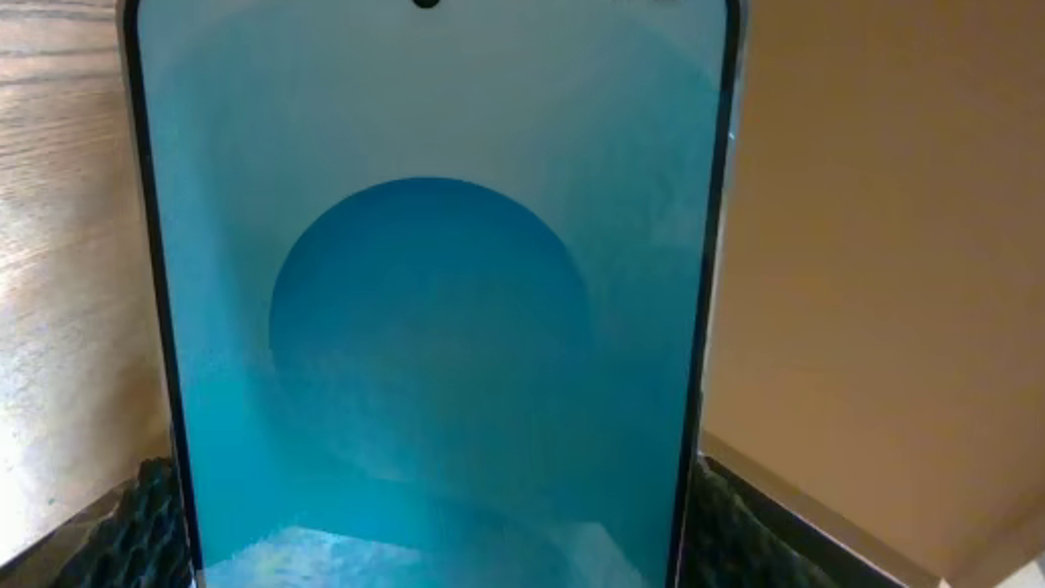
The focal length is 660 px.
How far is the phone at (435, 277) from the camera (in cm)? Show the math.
Physical span ≈ 7.0 cm
Edge pixels: (154, 277), (712, 277)
Apparent span = 712 - 154 = 558 px
Depth = focal length · physical span / apparent span = 660 · 7.0 / 558 = 8.3 cm
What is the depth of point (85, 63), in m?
0.210
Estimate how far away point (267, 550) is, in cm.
9.4
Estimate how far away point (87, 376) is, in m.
0.301
